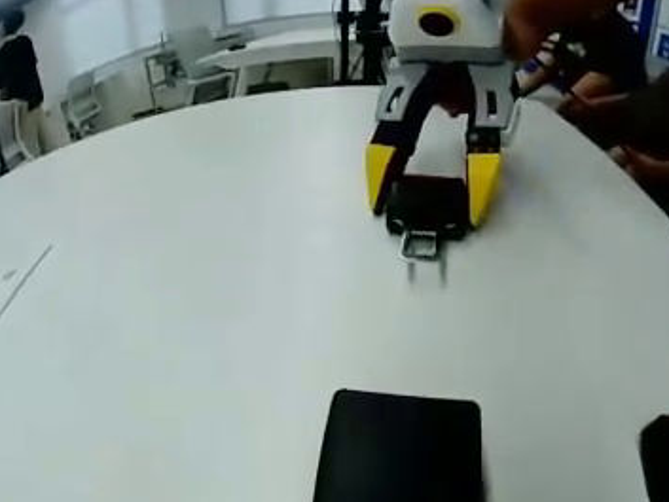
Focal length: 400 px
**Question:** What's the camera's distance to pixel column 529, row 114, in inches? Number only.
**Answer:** 19.6

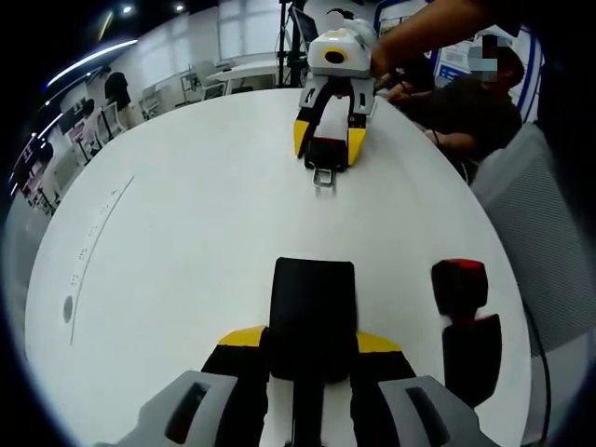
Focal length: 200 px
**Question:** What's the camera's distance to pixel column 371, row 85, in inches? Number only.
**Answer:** 7.5

